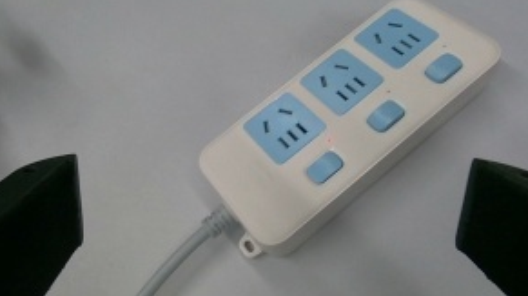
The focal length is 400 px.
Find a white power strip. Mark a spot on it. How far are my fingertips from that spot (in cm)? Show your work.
Where the fingertips would meet: at (259, 160), depth: about 11.2 cm
White power strip: at (294, 160), depth: about 20.6 cm
Ahead = object depth - fingertip depth = 20.6 - 11.2 = 9.4 cm
Right of the fingertips: about 2.6 cm
Down from the fingertips: about 0.5 cm
Distance = sqrt(ahead^2 + right^2 + down^2) = sqrt(9.4^2 + 2.6^2 + 0.5^2) = 9.8 cm
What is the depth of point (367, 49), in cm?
22.7
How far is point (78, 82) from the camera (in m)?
0.319
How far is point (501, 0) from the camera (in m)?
0.251
